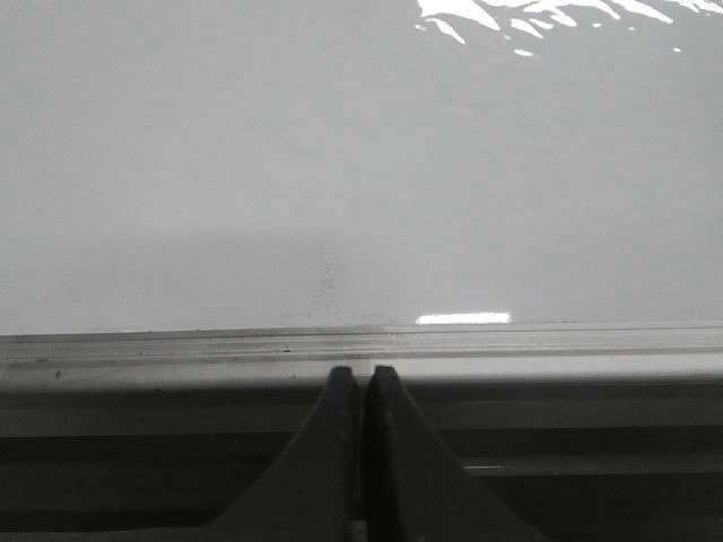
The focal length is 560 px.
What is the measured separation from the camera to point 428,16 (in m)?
0.200

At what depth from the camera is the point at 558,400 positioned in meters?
0.188

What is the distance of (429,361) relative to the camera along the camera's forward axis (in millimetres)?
186

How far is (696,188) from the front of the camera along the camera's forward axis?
0.191 m

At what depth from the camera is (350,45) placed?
0.655 feet

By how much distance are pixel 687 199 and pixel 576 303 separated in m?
0.052

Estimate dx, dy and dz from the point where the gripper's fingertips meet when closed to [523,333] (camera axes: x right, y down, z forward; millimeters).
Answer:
(55, -4, 74)

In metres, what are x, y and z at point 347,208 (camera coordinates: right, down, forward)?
(-0.005, -0.014, 0.195)

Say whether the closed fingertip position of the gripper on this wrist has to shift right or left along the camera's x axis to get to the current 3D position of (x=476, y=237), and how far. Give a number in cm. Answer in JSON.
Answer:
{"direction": "right", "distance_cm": 4.0}

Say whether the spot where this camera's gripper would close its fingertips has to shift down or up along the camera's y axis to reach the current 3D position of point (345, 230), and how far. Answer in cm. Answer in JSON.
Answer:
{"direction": "up", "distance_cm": 3.9}

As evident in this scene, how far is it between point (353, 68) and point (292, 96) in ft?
0.079

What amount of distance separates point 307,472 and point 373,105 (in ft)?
0.485

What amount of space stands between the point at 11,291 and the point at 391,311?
5.22 inches

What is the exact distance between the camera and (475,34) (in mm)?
198

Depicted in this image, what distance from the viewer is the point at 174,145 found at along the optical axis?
0.199 m

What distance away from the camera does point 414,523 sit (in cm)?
6.4

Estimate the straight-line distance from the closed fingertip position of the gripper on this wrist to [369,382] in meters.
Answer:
0.014

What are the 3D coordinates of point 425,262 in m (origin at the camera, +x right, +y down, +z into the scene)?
(0.022, 0.005, 0.193)

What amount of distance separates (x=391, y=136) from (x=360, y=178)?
19 millimetres

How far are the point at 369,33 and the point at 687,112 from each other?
113 mm

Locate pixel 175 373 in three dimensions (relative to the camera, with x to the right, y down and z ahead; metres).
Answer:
(-0.063, 0.042, 0.188)

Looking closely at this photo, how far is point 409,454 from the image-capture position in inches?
3.14
